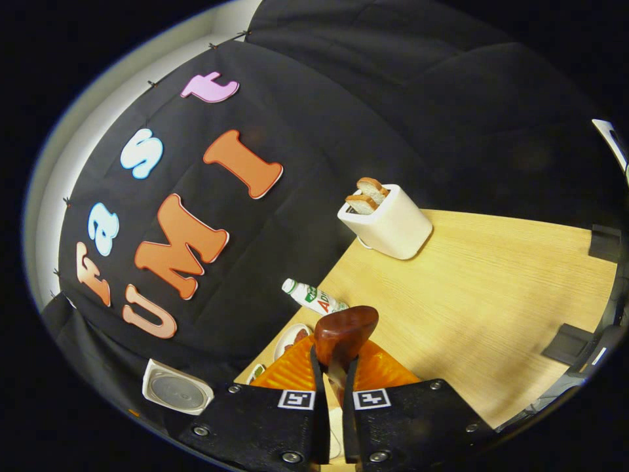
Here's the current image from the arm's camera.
| the white box at 385,219 camera range | 390 millimetres |
| true distance the dark wooden spoon at 344,333 to the table at 487,282 | 307 millimetres |
| the dark wooden spoon at 344,333 camera distance | 93 millimetres |
| additional distance the spot at 402,225 beyond the table at 487,282 | 154 millimetres |
